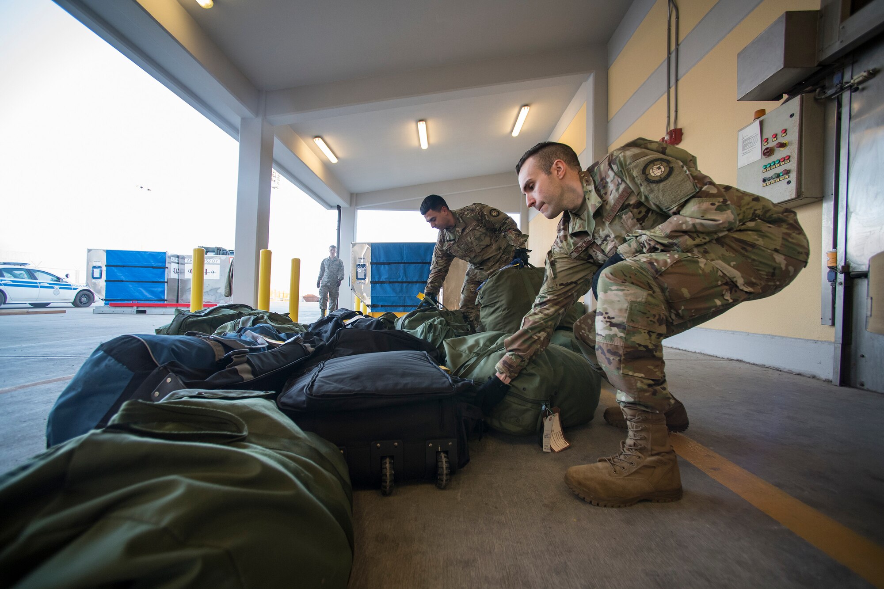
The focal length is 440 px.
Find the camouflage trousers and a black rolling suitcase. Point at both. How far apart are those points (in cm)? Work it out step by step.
Camouflage trousers: at (660, 316), depth ≈ 109.4 cm
Black rolling suitcase: at (386, 416), depth ≈ 105.2 cm
Difference across the image ≈ 71.5 cm
Depth difference = 109.4 - 105.2 = 4.2 cm
Distance = sqrt(difference across the image^2 + depth difference^2) = sqrt(71.5^2 + 4.2^2) = 71.6 cm
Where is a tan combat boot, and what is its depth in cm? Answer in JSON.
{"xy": [632, 467], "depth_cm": 102.1}
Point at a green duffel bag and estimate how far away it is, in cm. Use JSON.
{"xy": [529, 385], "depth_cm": 129.8}
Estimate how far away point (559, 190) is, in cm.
140.1
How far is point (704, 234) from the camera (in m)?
1.130
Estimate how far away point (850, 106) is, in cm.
195.5
